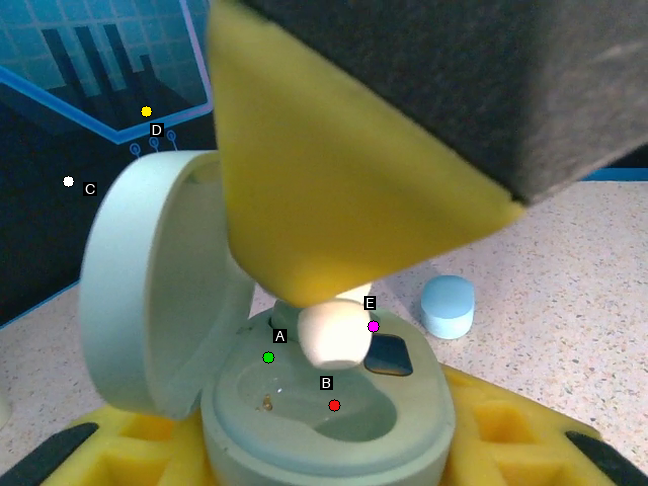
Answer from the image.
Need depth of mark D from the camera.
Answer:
approx. 61.8 cm
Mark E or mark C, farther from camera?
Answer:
mark C
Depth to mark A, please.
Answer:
approx. 6.6 cm
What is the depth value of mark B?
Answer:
approx. 6.0 cm
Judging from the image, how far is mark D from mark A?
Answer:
approx. 65.6 cm
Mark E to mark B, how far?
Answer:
approx. 2.4 cm
